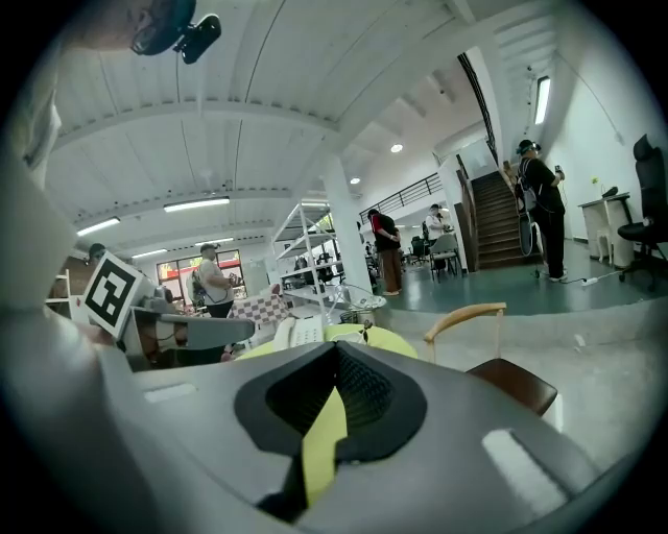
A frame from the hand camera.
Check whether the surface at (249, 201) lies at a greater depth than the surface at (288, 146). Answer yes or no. yes
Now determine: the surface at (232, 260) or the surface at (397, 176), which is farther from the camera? the surface at (397, 176)
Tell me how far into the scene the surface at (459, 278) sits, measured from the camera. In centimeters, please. 212 centimeters
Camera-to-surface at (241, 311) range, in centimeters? 172 centimeters
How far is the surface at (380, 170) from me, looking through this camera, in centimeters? 671 centimeters
